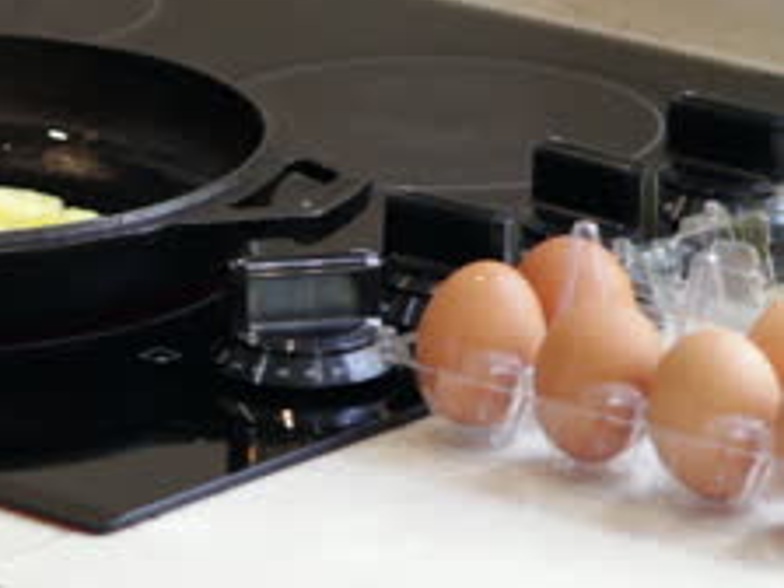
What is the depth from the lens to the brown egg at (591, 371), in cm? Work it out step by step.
Edges: (598, 298), (598, 463)
Physical span across the view ≈ 5.5 cm
Span in the image = 463 - 298 = 165 px
Focal length ≈ 4500 px
Distance from the camera = focal length * physical span / span in the image = 4500 * 5.5 / 165 = 150.0 cm
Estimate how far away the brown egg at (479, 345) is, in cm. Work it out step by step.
Edges: (479, 260), (479, 427)
Physical span across the view ≈ 5.7 cm
Span in the image = 427 - 260 = 167 px
Distance from the camera = focal length * physical span / span in the image = 4500 * 5.7 / 167 = 153.6 cm
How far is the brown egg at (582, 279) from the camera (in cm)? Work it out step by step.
Edges: (528, 283), (621, 262)
Physical span across the view ≈ 3.3 cm
Span in the image = sqrt((621 - 528)^2 + (283 - 262)^2) = 95 px
Distance from the camera = focal length * physical span / span in the image = 4500 * 3.3 / 95 = 156.3 cm
